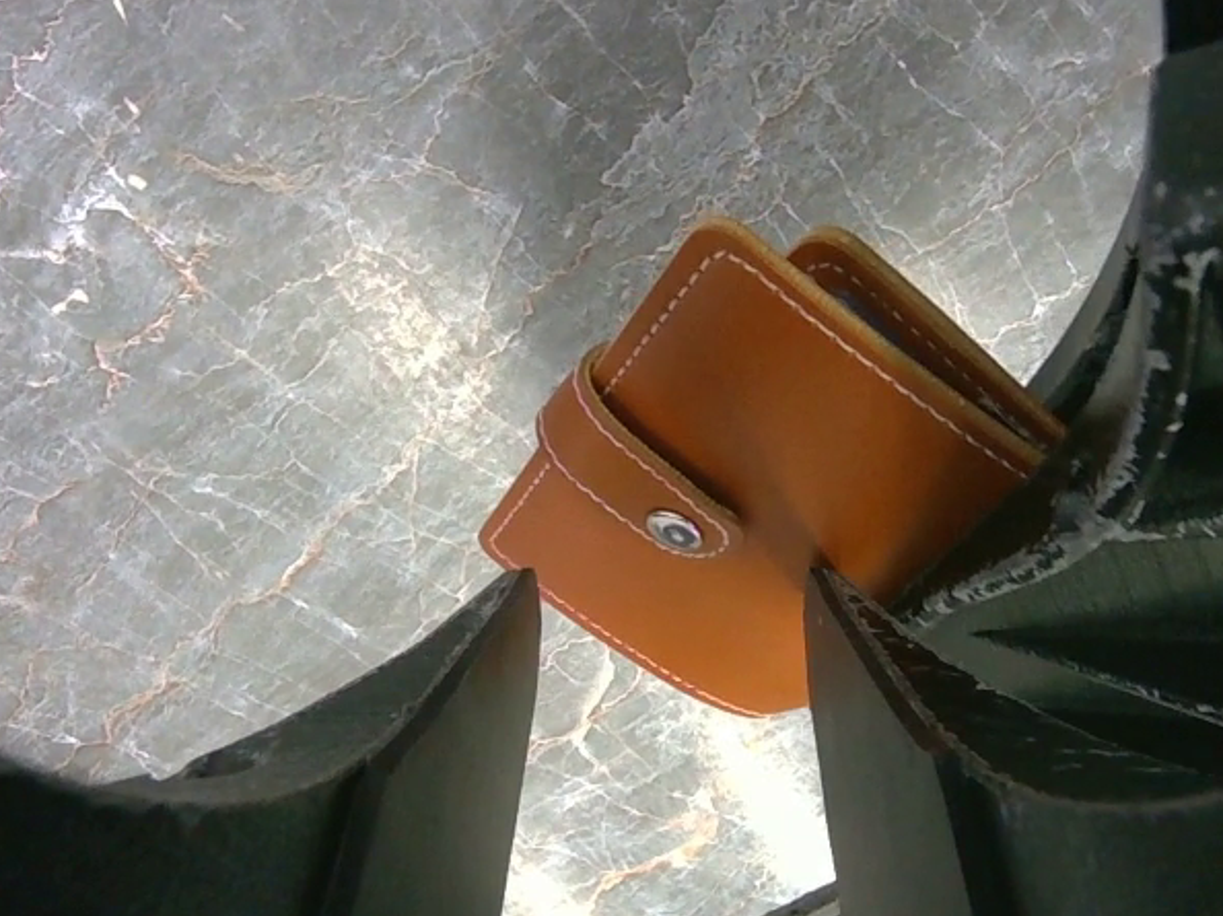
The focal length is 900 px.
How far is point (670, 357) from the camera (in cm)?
12.4
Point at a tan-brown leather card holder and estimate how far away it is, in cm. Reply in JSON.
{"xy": [793, 431], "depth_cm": 12.5}
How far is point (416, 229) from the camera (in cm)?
21.1
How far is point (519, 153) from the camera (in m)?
0.206
